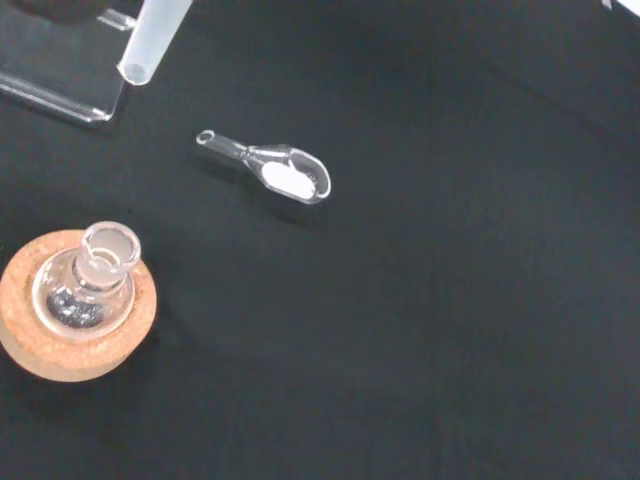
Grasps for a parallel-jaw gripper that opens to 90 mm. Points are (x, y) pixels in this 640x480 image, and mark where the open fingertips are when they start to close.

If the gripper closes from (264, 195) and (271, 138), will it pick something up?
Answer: Yes

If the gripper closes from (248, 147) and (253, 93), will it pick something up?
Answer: No

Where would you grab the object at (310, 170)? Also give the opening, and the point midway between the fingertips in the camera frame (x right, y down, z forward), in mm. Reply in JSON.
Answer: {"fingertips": [[275, 205], [276, 134]], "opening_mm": 65, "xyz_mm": [-36, -55, 462]}

